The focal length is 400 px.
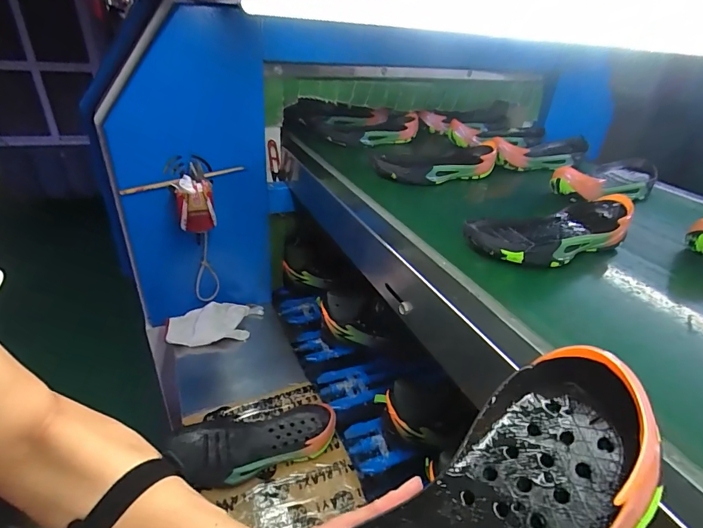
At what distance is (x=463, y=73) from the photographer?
0.92 m

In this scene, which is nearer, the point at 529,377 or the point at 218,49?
the point at 529,377

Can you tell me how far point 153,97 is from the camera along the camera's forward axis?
3.319ft

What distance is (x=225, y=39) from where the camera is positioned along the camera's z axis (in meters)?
0.79

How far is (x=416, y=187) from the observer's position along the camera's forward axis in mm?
726

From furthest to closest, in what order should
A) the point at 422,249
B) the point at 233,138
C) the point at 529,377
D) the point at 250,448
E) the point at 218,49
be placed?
the point at 233,138 → the point at 218,49 → the point at 250,448 → the point at 422,249 → the point at 529,377

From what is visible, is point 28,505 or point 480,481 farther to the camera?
point 28,505

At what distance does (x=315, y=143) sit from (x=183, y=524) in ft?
2.63

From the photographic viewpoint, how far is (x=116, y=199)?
2.526 ft

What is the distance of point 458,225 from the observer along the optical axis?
2.512 ft

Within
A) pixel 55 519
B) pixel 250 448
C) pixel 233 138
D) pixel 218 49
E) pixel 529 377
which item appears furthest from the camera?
pixel 233 138

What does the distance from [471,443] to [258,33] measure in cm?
73.7

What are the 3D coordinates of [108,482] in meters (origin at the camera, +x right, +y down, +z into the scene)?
(-0.175, 0.157, 0.286)

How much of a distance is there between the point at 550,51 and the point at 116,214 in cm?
99.8

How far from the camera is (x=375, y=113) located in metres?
1.02

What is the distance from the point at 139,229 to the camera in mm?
816

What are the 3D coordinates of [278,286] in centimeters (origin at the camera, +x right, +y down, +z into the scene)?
(-20.0, 6.3, 109.6)

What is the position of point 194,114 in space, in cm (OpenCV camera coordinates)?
(-39.8, -37.9, 101.1)

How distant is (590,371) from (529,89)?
1.00 metres

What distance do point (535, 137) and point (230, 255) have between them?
84.4cm

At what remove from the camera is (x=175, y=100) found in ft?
3.29

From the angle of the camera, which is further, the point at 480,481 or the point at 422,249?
the point at 422,249

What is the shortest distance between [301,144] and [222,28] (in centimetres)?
26.3
